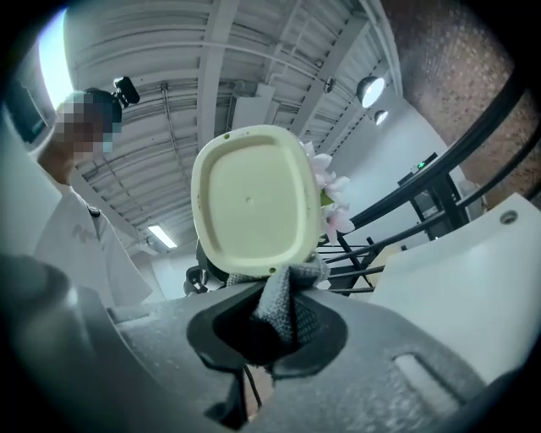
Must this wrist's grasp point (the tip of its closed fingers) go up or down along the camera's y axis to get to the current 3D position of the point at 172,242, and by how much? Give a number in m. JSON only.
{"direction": "down", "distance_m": 0.489}

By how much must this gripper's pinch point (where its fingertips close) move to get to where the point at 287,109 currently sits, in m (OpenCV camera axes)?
(0.318, -2.137, 1.909)

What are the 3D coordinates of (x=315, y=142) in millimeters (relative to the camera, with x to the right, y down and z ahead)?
(1419, -2428, 3650)

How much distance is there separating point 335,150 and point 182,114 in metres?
5.738

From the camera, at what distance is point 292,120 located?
7.655 ft

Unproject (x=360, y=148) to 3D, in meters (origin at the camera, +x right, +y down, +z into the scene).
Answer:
(3.553, -2.778, 4.136)

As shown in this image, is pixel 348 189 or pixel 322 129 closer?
pixel 322 129

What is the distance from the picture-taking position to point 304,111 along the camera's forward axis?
2.048 metres

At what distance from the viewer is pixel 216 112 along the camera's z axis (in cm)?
141.3

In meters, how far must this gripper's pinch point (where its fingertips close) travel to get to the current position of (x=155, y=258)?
4.440

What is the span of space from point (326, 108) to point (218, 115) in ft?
8.699

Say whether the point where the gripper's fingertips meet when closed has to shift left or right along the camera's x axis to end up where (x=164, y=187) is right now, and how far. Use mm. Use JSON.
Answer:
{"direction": "left", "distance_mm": 1952}

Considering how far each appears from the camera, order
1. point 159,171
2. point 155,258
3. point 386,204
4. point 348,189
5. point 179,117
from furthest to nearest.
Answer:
point 348,189
point 155,258
point 159,171
point 179,117
point 386,204

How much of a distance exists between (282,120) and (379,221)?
16.514 feet

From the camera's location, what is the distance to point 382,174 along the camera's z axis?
392.1 centimetres

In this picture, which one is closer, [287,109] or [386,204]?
[386,204]

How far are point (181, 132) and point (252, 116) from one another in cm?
101.1

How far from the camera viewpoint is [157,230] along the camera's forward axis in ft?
5.869

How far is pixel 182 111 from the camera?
1121 millimetres

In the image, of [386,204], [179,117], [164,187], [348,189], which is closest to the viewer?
[386,204]

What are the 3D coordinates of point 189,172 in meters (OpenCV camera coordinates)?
(-1.490, -0.833, 2.023)

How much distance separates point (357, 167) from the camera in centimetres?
455.4

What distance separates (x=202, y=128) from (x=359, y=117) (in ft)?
17.349

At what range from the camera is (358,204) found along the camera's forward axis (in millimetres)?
5144

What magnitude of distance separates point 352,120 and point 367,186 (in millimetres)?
2797

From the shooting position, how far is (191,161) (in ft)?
6.156
